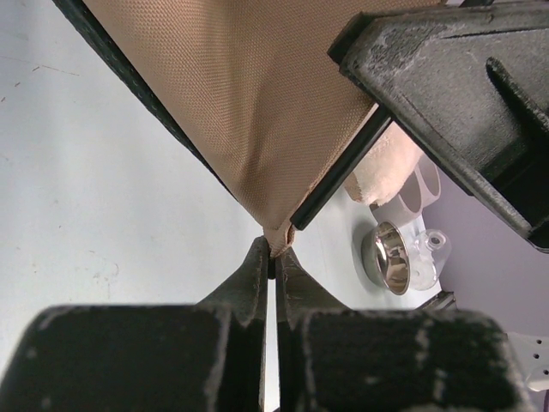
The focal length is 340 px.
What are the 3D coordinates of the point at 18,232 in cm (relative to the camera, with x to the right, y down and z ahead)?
(-15.9, 1.4, 20.4)

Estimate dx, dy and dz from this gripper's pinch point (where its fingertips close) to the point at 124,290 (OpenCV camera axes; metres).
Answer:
(-0.109, 0.042, 0.093)

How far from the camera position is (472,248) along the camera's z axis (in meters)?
0.762

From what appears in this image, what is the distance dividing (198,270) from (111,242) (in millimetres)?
77

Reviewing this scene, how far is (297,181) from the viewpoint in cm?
11.1

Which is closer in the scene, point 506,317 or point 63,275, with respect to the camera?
point 63,275

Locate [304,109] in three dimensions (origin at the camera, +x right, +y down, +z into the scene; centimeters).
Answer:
(0.8, -3.1, 10.6)

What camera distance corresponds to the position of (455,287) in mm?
789

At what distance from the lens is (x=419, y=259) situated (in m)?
0.633

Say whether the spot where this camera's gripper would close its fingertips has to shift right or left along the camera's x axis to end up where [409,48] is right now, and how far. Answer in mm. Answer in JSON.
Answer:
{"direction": "right", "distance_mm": 34}

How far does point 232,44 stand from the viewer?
0.355 ft

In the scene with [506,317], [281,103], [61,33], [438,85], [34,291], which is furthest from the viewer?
[506,317]

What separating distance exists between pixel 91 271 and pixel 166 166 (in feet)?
0.354

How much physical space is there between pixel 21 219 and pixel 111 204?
2.24 inches

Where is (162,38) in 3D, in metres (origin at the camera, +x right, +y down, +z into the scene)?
(-0.034, -0.051, 0.099)

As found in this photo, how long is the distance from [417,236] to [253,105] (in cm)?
67.1

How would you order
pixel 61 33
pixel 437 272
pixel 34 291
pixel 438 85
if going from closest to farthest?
pixel 438 85, pixel 34 291, pixel 61 33, pixel 437 272

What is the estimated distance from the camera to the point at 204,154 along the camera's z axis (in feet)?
0.395

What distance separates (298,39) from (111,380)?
0.330 ft

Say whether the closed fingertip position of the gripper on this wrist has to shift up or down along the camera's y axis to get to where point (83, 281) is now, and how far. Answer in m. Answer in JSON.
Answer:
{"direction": "down", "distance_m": 0.032}

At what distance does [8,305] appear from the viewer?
192 millimetres

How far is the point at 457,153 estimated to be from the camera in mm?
99

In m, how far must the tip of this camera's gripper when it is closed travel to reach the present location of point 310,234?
0.283

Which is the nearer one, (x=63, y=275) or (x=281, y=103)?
(x=281, y=103)

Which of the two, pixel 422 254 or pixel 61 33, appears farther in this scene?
pixel 422 254

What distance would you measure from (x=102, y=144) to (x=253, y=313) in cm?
23.8

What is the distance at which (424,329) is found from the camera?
0.109 ft
